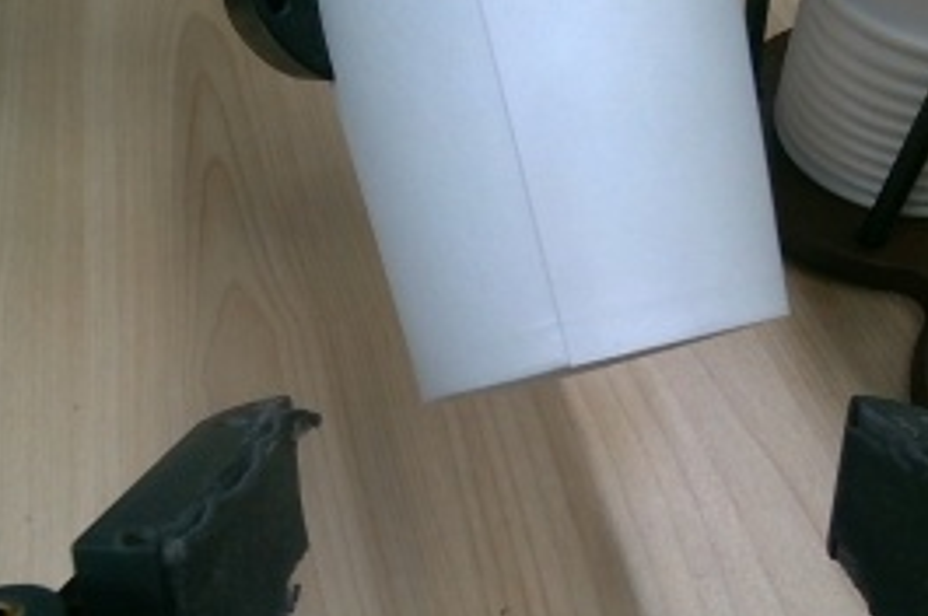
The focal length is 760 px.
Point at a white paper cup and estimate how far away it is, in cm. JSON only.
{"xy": [551, 113], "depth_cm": 8.4}
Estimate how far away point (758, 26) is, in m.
0.213
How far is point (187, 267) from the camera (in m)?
0.240
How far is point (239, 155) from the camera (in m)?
0.263
